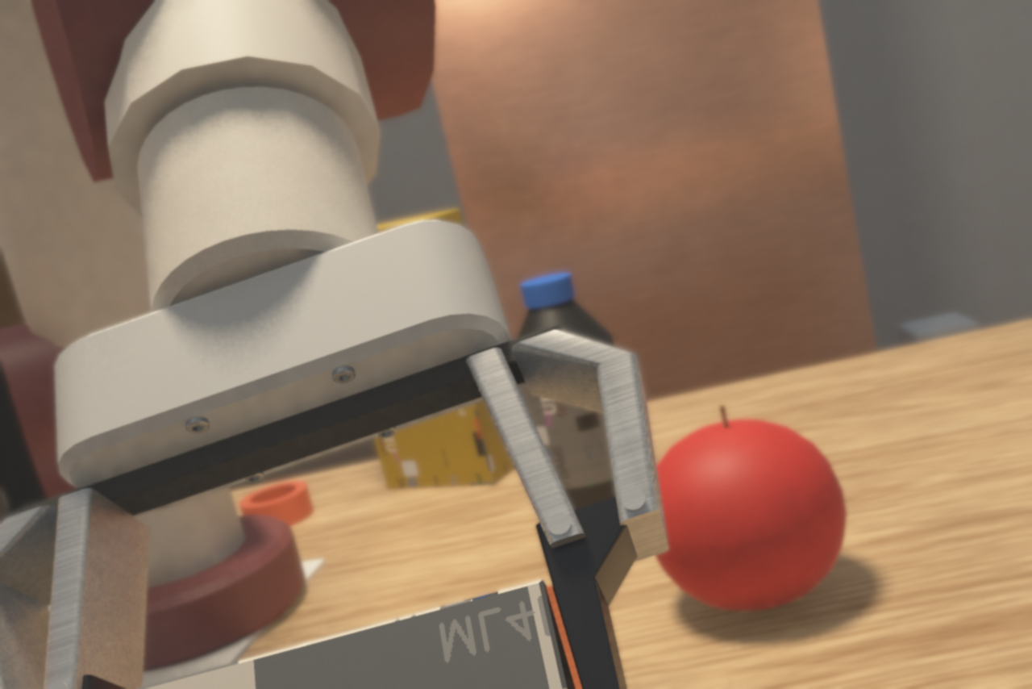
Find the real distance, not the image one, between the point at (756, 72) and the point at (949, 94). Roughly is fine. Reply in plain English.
Estimated: 182 cm.

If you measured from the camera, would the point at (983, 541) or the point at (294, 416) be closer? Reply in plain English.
The nearer one is the point at (294, 416).

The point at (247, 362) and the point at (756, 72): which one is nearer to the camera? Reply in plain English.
Going with the point at (247, 362).

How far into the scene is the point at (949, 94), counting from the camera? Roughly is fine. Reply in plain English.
I'd estimate 318 cm.

